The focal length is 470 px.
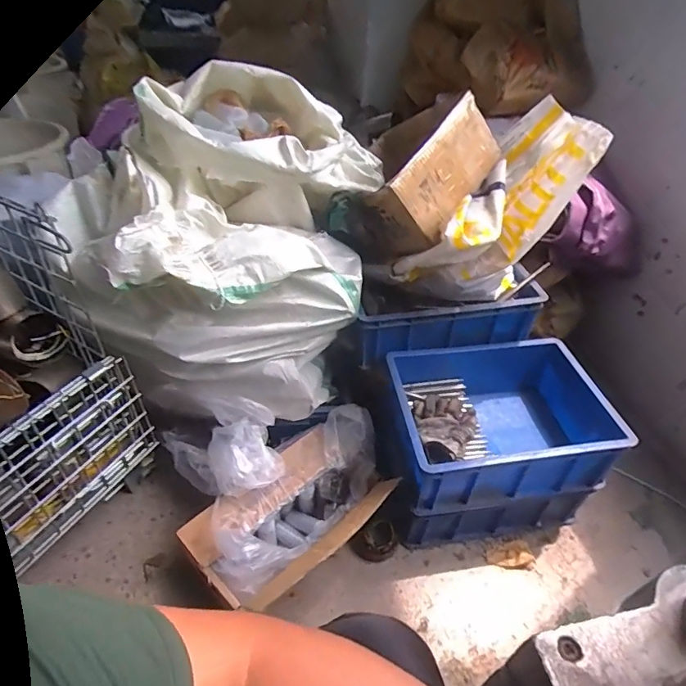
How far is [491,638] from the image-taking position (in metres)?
0.829

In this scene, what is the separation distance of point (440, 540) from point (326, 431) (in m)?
0.320

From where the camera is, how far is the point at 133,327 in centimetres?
82.1

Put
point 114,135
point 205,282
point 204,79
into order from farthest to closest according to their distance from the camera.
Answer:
point 114,135
point 204,79
point 205,282

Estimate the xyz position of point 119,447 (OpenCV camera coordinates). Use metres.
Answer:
(-0.422, 0.198, 0.885)

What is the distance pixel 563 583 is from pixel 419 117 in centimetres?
99.9

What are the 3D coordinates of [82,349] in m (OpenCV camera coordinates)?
(-0.462, 0.012, 0.830)

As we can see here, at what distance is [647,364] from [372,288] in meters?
0.774

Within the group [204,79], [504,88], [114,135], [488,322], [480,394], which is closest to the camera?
[204,79]

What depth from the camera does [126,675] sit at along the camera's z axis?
0.277 meters

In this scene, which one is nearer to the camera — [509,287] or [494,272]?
[494,272]

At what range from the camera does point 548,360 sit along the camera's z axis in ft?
3.385

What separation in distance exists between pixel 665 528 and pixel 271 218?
1054 mm

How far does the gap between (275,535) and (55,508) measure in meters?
0.384

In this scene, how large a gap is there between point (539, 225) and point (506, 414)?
0.429 meters

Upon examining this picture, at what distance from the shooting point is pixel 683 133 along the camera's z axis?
3.343ft

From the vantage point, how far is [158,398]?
94.2cm

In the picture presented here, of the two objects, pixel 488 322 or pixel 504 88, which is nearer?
pixel 488 322

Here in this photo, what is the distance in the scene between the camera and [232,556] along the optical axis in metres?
0.771

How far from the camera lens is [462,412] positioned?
973mm

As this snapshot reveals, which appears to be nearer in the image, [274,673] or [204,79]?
[274,673]

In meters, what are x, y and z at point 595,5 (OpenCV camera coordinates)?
(0.617, -0.825, 1.142)

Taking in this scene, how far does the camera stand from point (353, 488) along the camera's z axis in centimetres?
95.9
